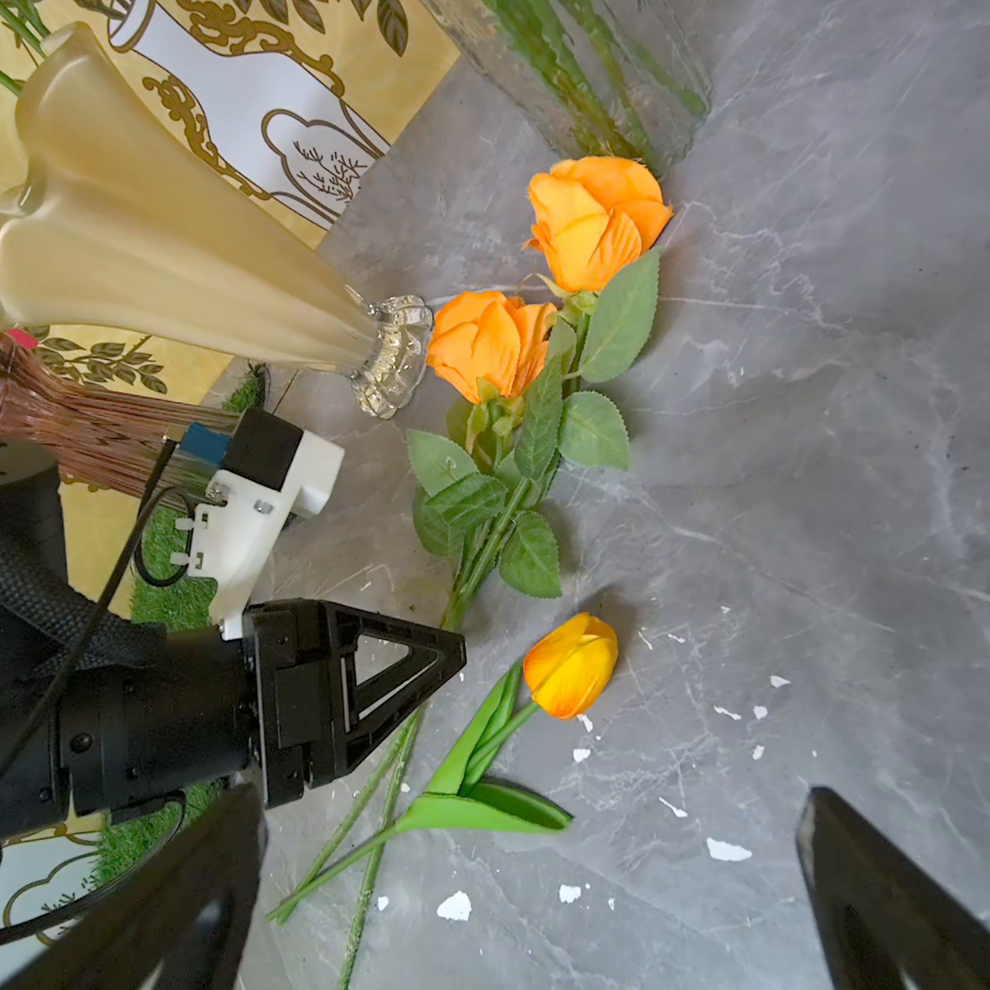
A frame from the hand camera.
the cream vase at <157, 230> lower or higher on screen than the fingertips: Higher.
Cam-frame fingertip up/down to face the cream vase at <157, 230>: Up.
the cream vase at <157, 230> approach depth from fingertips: 24.2 cm.
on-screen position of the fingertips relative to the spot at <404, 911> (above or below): Above.
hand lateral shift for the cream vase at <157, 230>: Left 18.7 cm.
